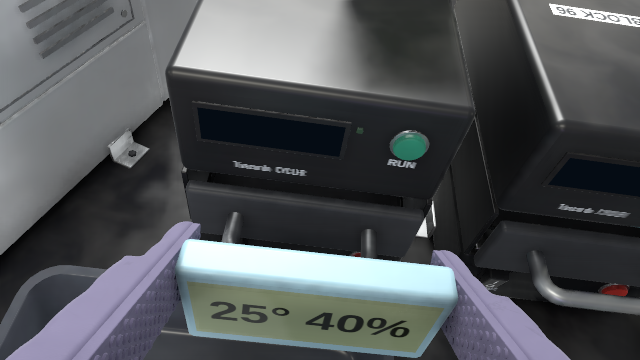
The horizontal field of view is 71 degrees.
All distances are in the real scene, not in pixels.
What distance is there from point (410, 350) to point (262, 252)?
8.1cm

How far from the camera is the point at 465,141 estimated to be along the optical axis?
36.4cm

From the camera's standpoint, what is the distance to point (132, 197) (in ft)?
1.368

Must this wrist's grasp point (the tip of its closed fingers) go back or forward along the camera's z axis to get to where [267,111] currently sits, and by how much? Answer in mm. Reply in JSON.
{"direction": "forward", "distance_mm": 33}

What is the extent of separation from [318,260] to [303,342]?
4.9 centimetres

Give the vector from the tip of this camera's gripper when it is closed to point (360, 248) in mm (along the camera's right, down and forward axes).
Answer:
(31, 11, 113)

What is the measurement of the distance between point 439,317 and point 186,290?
0.096 metres

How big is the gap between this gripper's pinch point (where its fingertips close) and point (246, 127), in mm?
87

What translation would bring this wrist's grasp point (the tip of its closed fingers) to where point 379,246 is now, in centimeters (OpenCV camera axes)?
(4.4, 0.9, 10.9)

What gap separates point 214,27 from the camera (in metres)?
0.251

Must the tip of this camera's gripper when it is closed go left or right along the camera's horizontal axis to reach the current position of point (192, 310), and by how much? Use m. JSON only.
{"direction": "left", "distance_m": 0.049}

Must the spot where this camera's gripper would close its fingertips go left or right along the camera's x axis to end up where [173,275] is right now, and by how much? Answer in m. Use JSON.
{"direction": "left", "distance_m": 0.050}

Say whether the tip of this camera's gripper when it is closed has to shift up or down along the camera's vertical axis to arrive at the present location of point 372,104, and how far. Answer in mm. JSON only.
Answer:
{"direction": "up", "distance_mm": 76}

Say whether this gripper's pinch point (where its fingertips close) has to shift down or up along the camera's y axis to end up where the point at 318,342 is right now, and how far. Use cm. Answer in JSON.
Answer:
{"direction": "down", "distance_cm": 3.3}

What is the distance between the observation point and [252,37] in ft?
0.817

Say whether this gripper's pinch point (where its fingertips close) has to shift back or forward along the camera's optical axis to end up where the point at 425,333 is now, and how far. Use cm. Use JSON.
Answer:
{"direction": "back", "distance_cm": 2.3}

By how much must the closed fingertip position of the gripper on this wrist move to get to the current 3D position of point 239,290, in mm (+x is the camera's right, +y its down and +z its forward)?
(-27, 3, -40)

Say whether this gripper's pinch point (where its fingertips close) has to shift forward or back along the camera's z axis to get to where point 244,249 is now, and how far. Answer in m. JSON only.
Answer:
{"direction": "back", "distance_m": 0.037}

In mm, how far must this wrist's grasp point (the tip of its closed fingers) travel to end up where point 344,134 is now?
76

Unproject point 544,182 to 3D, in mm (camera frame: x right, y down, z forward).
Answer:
(133, 1, 265)
